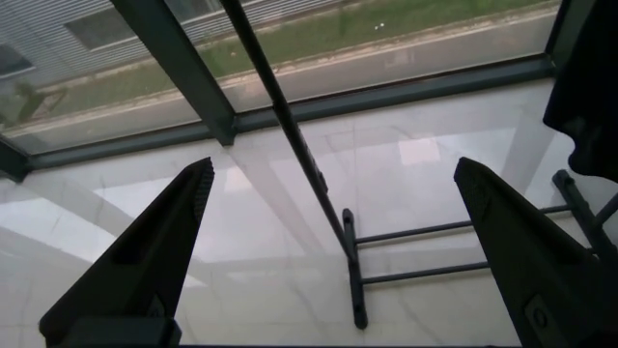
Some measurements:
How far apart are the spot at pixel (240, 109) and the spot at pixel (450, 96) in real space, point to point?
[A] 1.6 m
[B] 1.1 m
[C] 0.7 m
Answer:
B
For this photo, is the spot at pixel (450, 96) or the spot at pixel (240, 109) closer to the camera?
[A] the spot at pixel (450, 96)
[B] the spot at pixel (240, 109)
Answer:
A
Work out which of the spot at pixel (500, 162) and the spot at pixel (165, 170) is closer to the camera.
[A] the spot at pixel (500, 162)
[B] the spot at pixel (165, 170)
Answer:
A
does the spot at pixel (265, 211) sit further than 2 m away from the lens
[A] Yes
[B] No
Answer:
B
